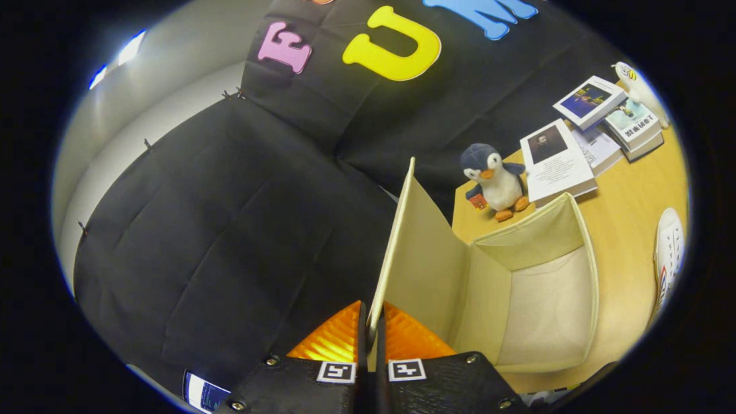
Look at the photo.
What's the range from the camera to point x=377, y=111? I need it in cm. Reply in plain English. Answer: Point x=377, y=111 appears at a camera distance of 82.6 centimeters.
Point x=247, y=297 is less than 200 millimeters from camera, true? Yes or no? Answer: No.
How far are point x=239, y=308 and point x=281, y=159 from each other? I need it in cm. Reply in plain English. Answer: Between point x=239, y=308 and point x=281, y=159, the distance is 71.6 centimeters.
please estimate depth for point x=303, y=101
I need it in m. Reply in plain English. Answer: Point x=303, y=101 appears at a camera distance of 0.899 meters.
